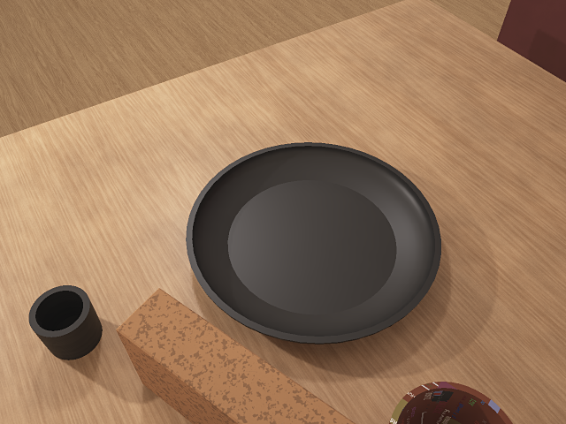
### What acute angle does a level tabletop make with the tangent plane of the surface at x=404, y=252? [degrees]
19

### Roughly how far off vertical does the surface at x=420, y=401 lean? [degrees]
4

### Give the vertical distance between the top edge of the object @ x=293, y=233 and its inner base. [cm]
1.5

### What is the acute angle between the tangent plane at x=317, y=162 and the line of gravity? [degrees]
61

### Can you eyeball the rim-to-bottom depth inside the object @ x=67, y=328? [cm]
2.8

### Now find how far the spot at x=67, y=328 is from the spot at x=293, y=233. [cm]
15.7

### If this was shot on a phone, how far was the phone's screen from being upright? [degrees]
49

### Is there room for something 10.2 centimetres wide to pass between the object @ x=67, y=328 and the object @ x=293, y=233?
no

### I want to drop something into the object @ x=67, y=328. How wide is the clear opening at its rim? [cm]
2.6

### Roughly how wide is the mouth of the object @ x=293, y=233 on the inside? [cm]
16.3

